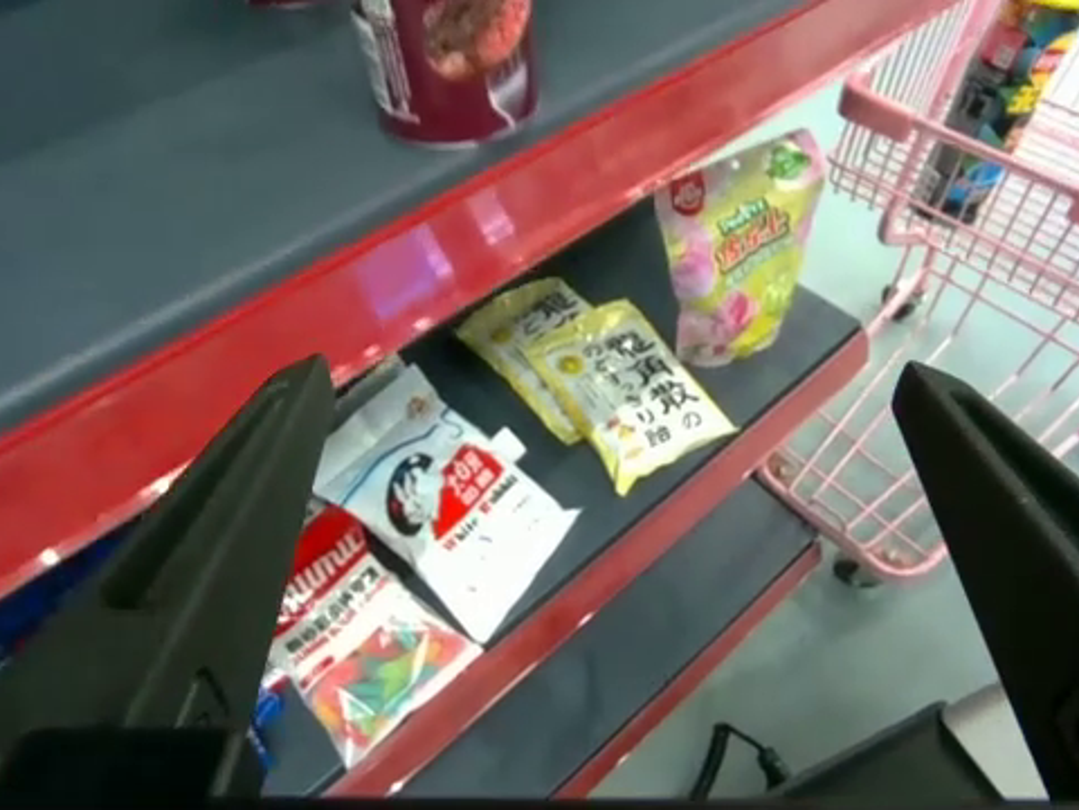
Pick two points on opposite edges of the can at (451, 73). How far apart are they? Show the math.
Physical size ≈ 6.1 cm
Edges: (369, 73), (536, 73)
Size in the image = 536 - 369 = 167 px
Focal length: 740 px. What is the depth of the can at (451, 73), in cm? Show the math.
Distance = focal length × physical size / size in the image = 740 × 6.1 / 167 = 27.0 cm
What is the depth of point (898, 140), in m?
0.668
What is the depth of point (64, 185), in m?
0.286
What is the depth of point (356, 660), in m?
0.568
